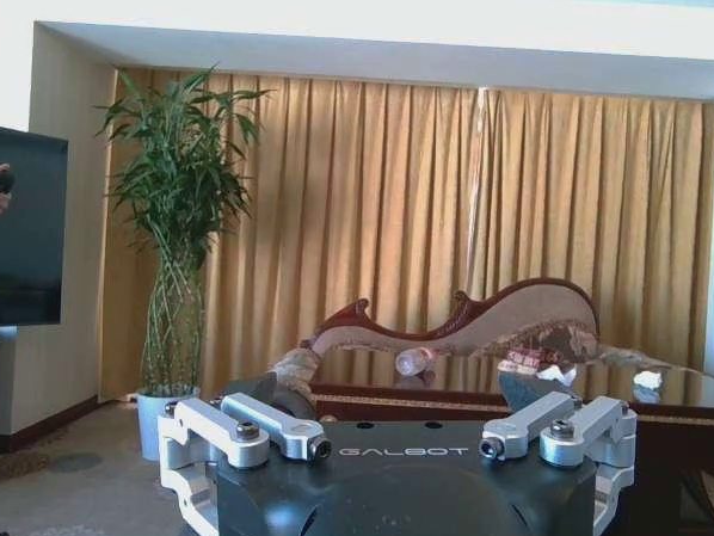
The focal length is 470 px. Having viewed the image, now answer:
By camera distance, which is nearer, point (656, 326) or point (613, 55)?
point (613, 55)

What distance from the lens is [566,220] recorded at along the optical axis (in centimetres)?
324.6

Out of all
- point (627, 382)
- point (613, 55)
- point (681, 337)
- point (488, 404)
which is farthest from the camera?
point (681, 337)

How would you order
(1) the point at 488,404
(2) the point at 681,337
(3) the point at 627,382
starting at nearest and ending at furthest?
(1) the point at 488,404 < (3) the point at 627,382 < (2) the point at 681,337

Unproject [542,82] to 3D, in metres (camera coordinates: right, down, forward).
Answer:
(1.170, -1.165, 2.937)

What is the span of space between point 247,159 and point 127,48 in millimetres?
934

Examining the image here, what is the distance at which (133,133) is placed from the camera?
240.7cm

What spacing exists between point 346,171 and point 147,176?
51.77 inches

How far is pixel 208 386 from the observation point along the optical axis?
319.0 cm

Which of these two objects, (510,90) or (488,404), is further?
(510,90)

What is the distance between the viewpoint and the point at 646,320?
3230 mm

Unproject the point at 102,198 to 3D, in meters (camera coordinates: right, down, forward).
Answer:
(-1.719, -0.467, 3.188)

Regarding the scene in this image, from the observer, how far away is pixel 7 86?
2.48 m

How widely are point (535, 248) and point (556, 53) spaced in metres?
1.30

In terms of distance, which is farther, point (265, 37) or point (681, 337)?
point (681, 337)

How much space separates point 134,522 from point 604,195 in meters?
3.34

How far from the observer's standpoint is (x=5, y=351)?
8.095 feet

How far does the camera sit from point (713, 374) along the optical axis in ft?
8.77

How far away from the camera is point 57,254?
2383mm

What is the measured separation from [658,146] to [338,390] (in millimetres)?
3239

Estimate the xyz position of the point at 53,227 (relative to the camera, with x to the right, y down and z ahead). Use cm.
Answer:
(-153.6, -20.5, 239.0)

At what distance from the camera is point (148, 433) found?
243.1 cm

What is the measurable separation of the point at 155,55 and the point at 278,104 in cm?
80.3
